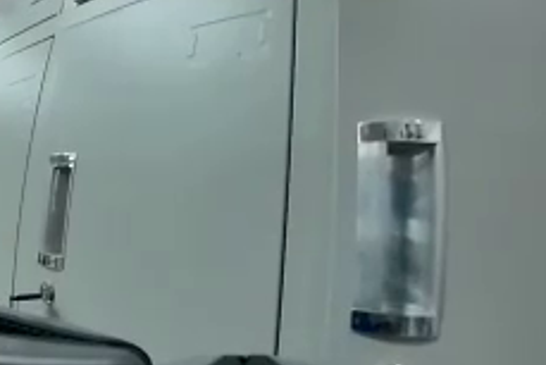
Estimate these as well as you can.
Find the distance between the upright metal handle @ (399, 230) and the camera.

Approximately 184 millimeters.

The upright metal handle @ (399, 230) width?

46 millimeters, roughly.

